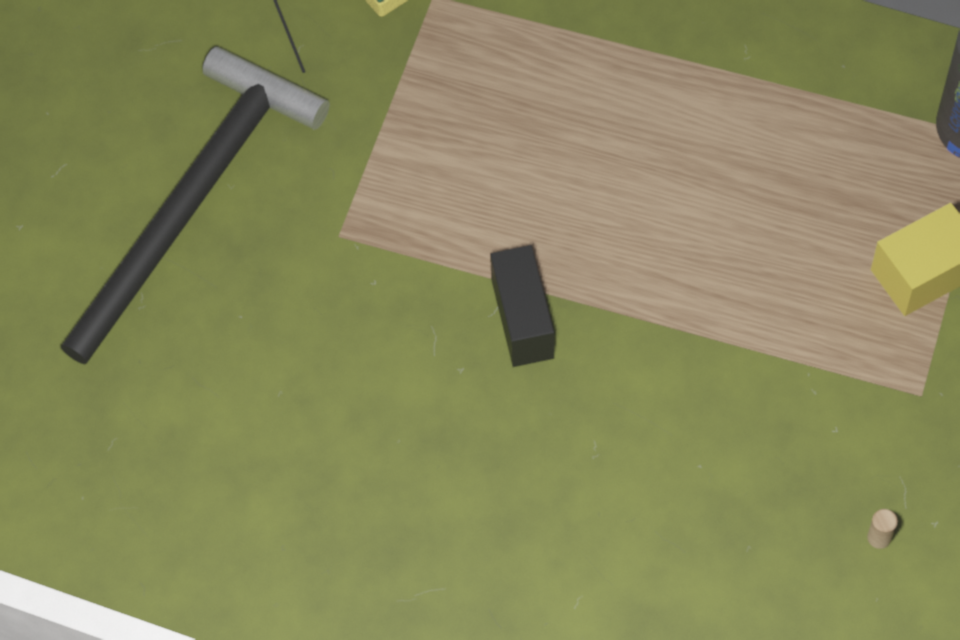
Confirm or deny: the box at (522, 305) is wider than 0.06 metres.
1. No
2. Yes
1
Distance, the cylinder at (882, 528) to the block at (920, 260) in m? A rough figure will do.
0.2 metres
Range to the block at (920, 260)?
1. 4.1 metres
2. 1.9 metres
2
